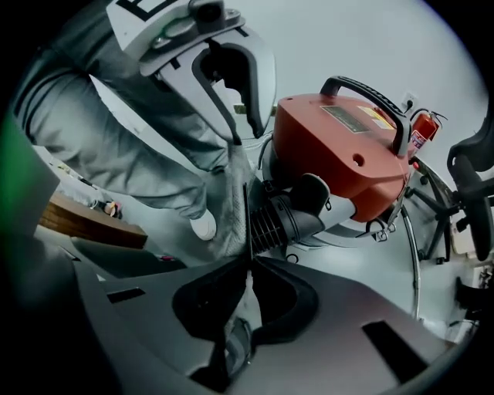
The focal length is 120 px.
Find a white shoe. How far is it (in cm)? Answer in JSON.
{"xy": [204, 224], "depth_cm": 52.9}
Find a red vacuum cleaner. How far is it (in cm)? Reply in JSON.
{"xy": [339, 147], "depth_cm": 8.3}
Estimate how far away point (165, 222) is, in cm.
61.2
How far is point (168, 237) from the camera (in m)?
0.573
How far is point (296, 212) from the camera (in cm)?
10.8
